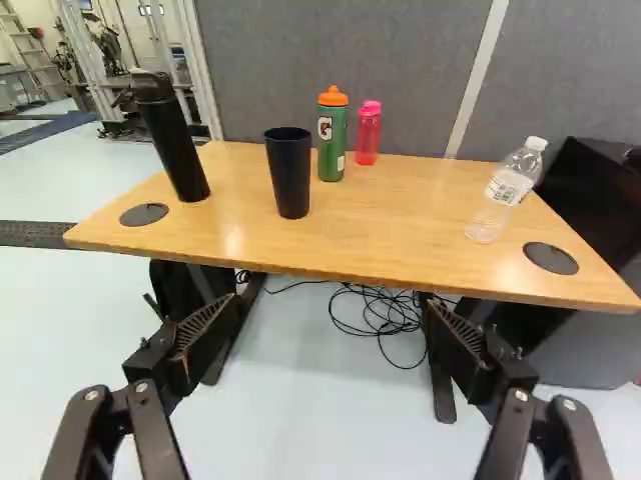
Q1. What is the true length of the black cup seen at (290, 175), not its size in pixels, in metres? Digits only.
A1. 0.184

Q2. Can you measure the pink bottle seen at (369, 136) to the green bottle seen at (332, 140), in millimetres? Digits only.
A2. 172

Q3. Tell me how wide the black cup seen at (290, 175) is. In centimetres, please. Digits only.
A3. 7.8

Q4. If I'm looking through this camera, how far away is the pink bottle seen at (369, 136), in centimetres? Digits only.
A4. 71.1

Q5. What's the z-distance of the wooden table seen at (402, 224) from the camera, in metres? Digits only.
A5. 0.530

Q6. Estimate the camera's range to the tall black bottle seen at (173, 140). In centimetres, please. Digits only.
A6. 48.0

